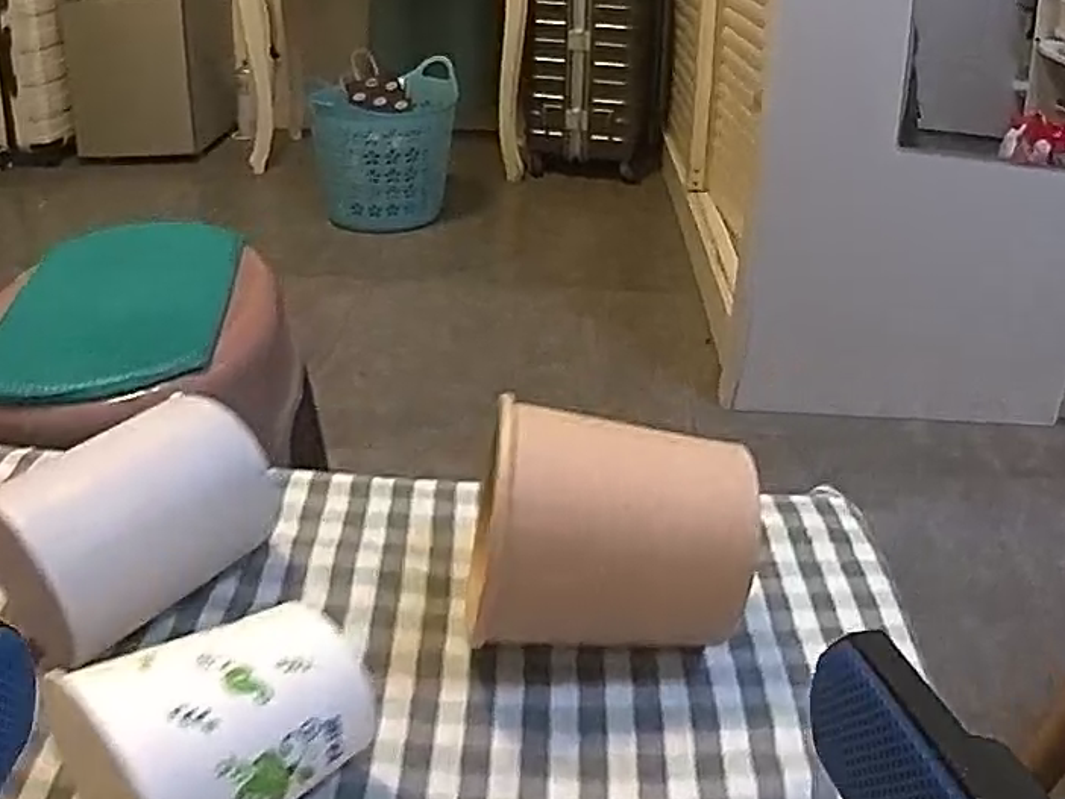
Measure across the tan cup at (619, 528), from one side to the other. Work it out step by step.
Real span ≈ 7.5 cm
Opposite edges: (595, 648), (640, 427)
Span in pixels = √((640 - 595)² + (648 - 427)²) = 226 px
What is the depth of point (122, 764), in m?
0.21
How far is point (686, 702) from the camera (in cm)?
29.6
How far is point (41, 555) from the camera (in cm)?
28.4
